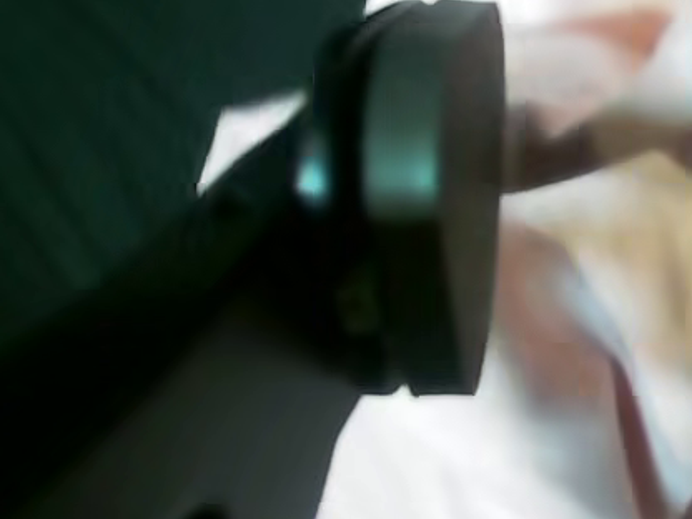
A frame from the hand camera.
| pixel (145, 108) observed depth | 282 mm |
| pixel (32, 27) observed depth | 306 mm |
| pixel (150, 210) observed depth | 307 mm |
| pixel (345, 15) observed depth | 204 mm |
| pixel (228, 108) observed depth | 252 mm |
